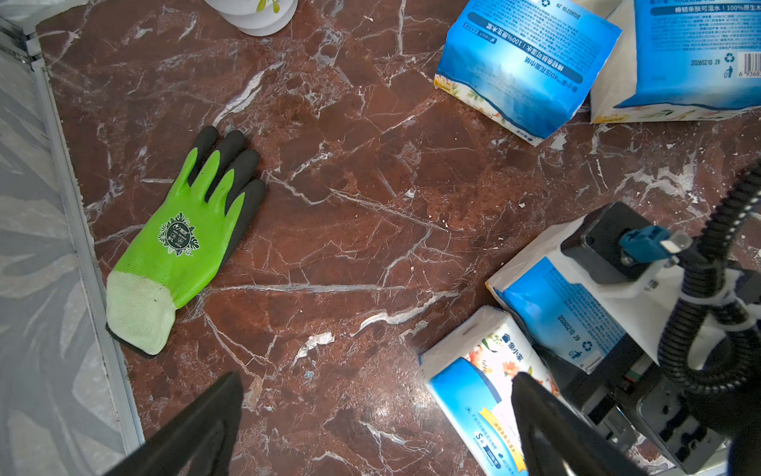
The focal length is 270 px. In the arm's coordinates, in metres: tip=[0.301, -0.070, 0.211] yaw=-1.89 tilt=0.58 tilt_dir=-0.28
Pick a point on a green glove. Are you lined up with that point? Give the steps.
Green glove: at (185, 244)
Spot straight below the gripper: (384, 306)
Offset right in the picture ~ -0.216 m
Offset up in the picture ~ 0.065 m
Picture right, in the arm's axes = (cos(yaw), sin(yaw)) = (cos(-1.89), sin(-1.89)) = (-0.314, -0.949)
Picture up, in the arm's axes = (-sin(yaw), cos(yaw)) = (0.949, -0.314)
Move = offset right * picture right + offset up * picture up = -0.216 * (-0.314, -0.949) + 0.065 * (0.949, -0.314) = (0.130, 0.185) m
Target = tip + move = (0.301, -0.070) + (0.130, 0.185) = (0.431, 0.115) m
Length of the move = sqrt(0.130**2 + 0.185**2) = 0.226 m
Lined up (within 0.02 m)? 0.226 >= 0.02, so no
